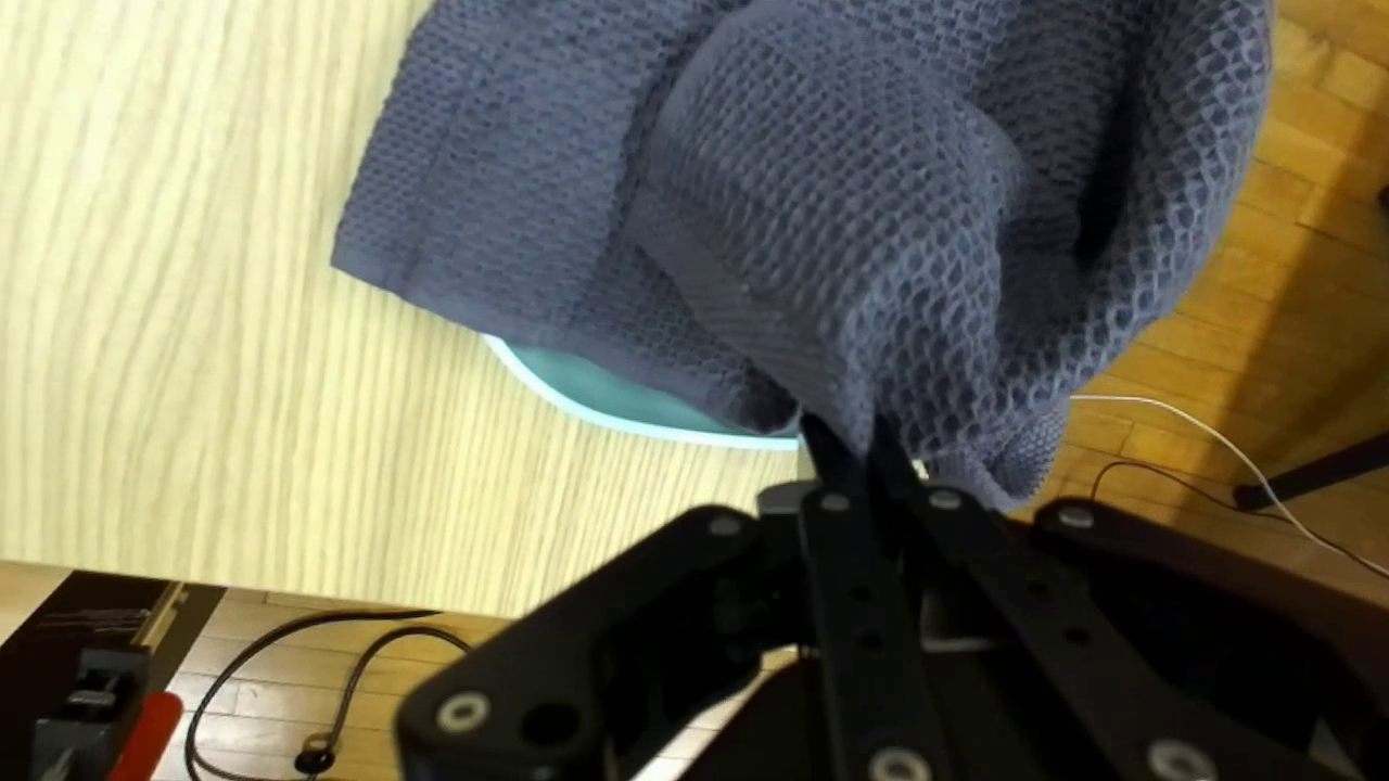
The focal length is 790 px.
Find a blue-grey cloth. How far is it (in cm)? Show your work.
Location: (673, 220)
Edge pixels: (334, 253), (1206, 253)
Apparent size = 1206 - 334 = 872 px
Actual size ≈ 20.5 cm
Depth = focal length * actual size / apparent size = 790 * 20.5 / 872 = 18.6 cm
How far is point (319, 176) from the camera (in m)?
0.229
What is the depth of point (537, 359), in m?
0.235
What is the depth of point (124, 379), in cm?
23.4
